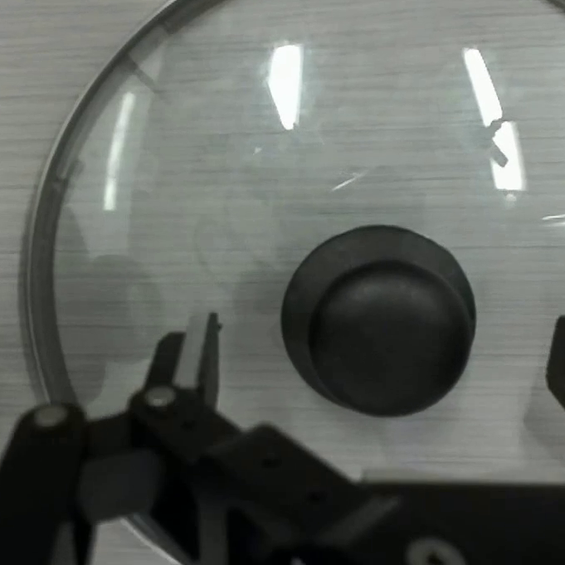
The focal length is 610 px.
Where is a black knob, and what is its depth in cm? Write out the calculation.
Position in the image: (378, 309)
Opposite edges: (287, 289), (468, 349)
Apparent size = √((468 - 287)² + (349 - 289)²) = 191 px
Actual size ≈ 5.6 cm
Distance from the camera = focal length × actual size / apparent size = 610 × 5.6 / 191 = 17.9 cm
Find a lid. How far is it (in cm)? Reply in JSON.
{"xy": [401, 151], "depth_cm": 21.7}
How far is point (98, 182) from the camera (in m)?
0.23
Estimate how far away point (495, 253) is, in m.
0.22
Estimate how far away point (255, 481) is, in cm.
8.8
